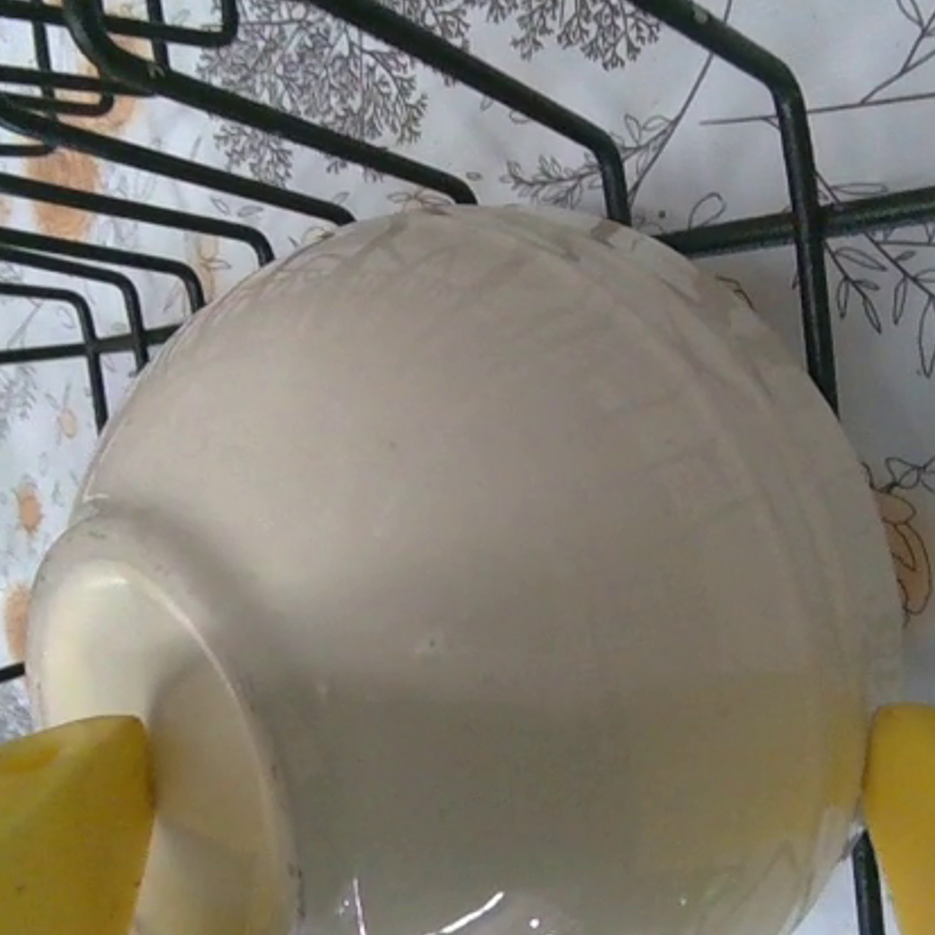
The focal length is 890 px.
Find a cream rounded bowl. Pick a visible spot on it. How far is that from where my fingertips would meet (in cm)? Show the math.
Where the fingertips would meet: pixel (511, 752), depth: about 9.3 cm
Cream rounded bowl: pixel (472, 562), depth: about 7.8 cm
Ahead = object depth - fingertip depth = 7.8 - 9.3 = -1.5 cm
Right of the fingertips: about -0.4 cm
Down from the fingertips: about -2.3 cm
Straight-line distance = sqrt(ahead^2 + right^2 + down^2) = sqrt((-1.5)^2 + (-0.4)^2 + (-2.3)^2) = 2.8 cm
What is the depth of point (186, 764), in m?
0.09
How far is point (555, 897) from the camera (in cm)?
8.0
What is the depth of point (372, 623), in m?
0.08
